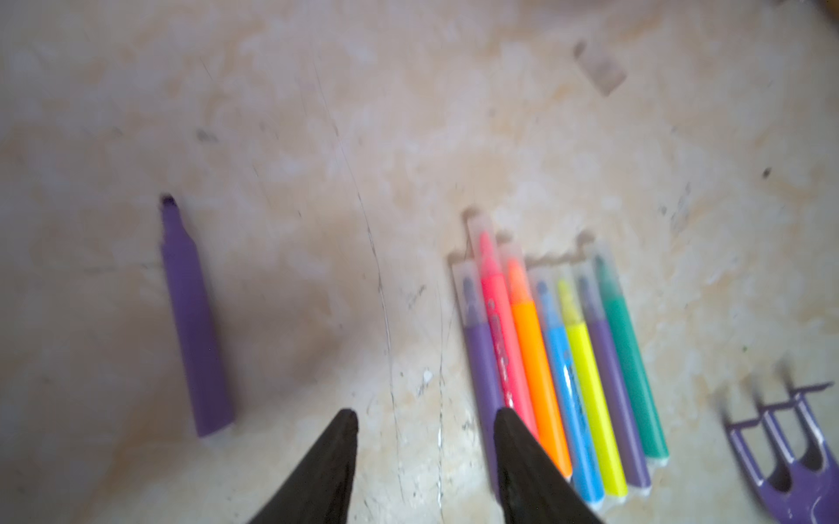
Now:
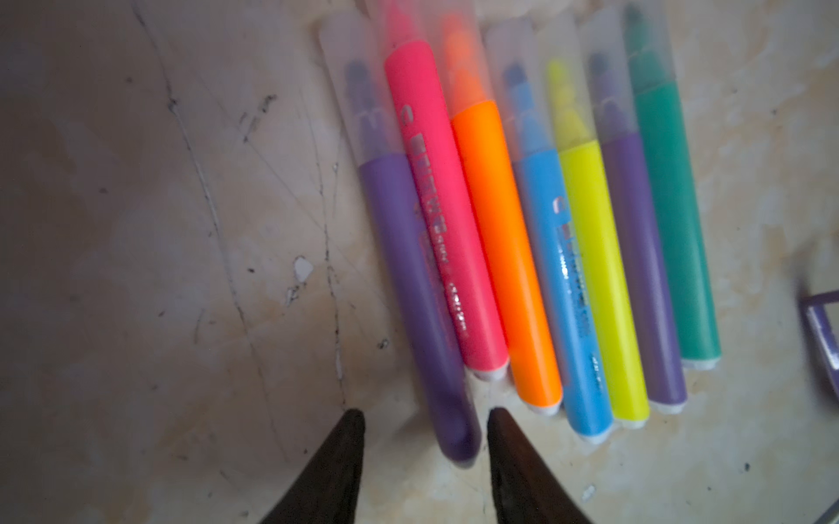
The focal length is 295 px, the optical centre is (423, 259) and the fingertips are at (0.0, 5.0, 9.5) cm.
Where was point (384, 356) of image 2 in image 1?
[465, 434]
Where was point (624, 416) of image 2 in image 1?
[612, 492]
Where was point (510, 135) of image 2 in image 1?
[540, 317]
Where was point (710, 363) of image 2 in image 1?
[663, 461]
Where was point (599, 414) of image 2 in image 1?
[595, 488]
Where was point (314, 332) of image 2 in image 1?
[428, 413]
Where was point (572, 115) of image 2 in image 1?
[571, 308]
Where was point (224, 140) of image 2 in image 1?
[399, 306]
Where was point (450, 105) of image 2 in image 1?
[511, 301]
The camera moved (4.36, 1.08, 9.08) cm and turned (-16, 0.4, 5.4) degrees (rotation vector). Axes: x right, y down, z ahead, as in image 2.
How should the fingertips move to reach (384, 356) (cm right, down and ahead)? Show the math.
Same point in image 1: (465, 434)
Lens distortion: small
Without the rotation = (465, 434) rotated by (16, -0.4, -5.4) degrees = (469, 332)
Shift in x = 469 - 384 = 85 px
Pixels from centre = 469 - 423 = 46 px
Depth = (focal length * move right - pixels from centre * move ahead) / shift = (295 * 4.36 - 46 * 9.08) / 85 = (1286.2 - 417.68) / 85 = 868.52 / 85 = 10.2 cm
Right of the camera ~ -1.4 cm
Down from the camera ~ 3.2 cm
Offset = (right, down, depth) - fingertips = (-1.4, 3.2, 10.2) - (0.0, 5.0, 9.5) = (-1.4, -1.8, 0.7) cm
Between the fingers? no
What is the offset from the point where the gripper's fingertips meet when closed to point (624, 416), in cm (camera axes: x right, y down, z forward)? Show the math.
Same point in image 1: (612, 492)
Lens distortion: small, but non-square pixels can throw off triangulation
Depth by eye ~ 10.6 cm
Right of the camera ~ 7.2 cm
Down from the camera ~ 5.3 cm
Offset = (right, down, depth) - fingertips = (7.2, 5.3, 10.6) - (0.0, 5.0, 9.5) = (7.2, 0.3, 1.1) cm
Between the fingers? no
